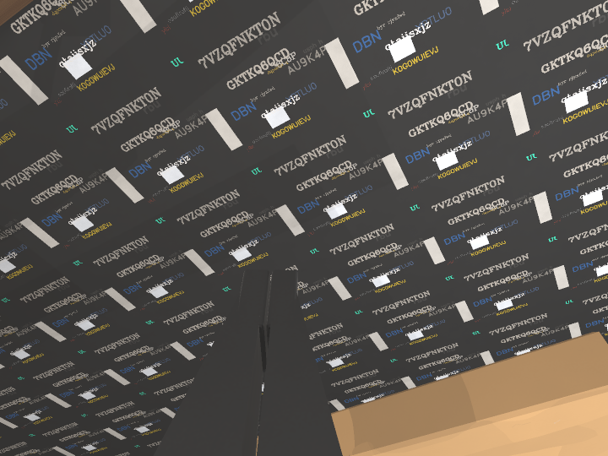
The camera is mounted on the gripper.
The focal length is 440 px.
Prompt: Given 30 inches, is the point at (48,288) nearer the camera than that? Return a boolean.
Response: false

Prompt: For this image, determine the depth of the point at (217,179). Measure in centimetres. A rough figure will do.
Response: The z-distance from the camera to the point at (217,179) is 109 centimetres.

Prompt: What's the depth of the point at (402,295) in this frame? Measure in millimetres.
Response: Relative to the camera, the point at (402,295) sits at a depth of 1366 millimetres.

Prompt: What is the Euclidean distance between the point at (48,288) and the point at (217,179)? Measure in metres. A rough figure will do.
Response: From the point at (48,288) to the point at (217,179) it is 0.67 metres.

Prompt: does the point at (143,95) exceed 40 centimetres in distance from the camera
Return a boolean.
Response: true

